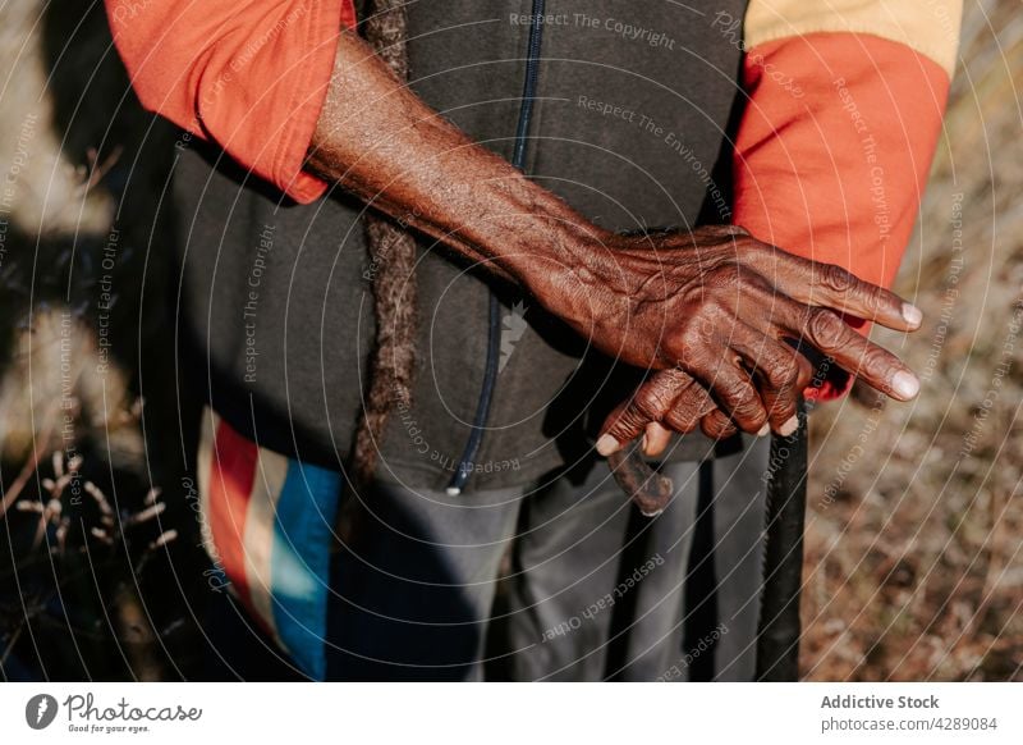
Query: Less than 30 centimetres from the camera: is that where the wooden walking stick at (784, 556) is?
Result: no
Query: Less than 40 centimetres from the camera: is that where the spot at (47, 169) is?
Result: no
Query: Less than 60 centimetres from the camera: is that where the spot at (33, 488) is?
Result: no
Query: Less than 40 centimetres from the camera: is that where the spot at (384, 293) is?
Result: no
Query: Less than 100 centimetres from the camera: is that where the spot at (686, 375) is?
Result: yes
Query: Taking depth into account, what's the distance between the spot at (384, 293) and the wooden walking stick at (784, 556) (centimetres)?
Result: 25.0 centimetres
